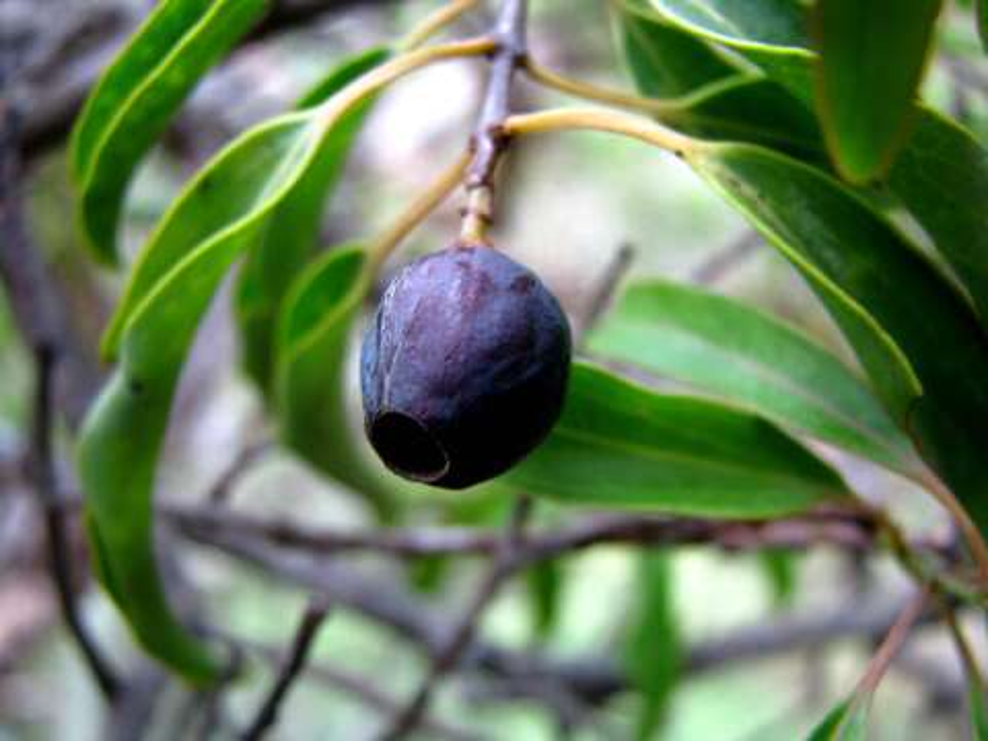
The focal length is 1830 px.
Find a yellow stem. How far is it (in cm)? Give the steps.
Position in the image: (602, 126)
Opposite edges: (509, 118), (700, 145)
Apparent span = √((700 - 509)² + (145 - 118)²) = 193 px
Real span ≈ 1.3 cm
Distance from the camera = focal length · real span / apparent span = 1830 · 1.3 / 193 = 12.3 cm
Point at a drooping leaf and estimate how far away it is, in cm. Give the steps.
Position in the image: (161, 363)
Opposite edges: (120, 610), (248, 132)
Apparent span = √((248 - 120)² + (610 - 132)²) = 495 px
Real span ≈ 3.5 cm
Distance from the camera = focal length · real span / apparent span = 1830 · 3.5 / 495 = 12.9 cm
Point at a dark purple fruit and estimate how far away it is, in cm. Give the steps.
Position in the image: (464, 367)
Opposite edges: (427, 482), (499, 254)
Apparent span = √((499 - 427)² + (482 - 254)²) = 239 px
Real span ≈ 1.4 cm
Distance from the camera = focal length · real span / apparent span = 1830 · 1.4 / 239 = 10.7 cm
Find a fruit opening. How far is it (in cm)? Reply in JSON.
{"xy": [408, 447], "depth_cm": 11.3}
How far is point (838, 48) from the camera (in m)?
0.094
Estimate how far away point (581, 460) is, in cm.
13.4
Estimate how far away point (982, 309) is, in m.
0.119
